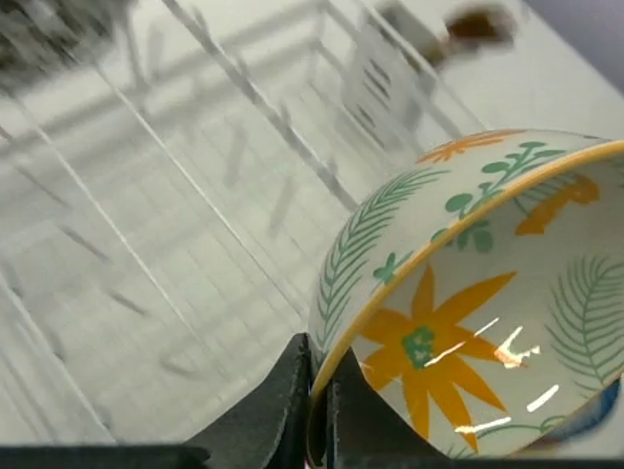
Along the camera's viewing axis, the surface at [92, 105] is 58.6 centimeters out.
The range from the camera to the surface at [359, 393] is 10.0 centimeters.
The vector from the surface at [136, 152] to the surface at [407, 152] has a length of 28.0 centimeters.
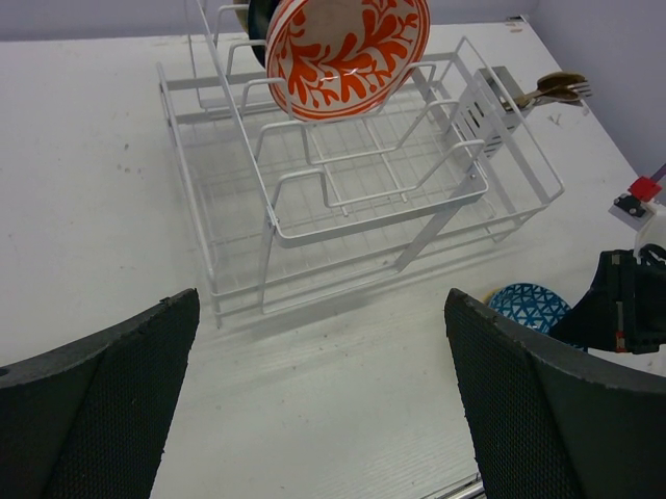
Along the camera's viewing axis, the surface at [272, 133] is 57.6 centimeters out.
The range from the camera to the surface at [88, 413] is 8.3 centimeters.
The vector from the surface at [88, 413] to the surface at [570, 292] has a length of 60.7 centimeters.
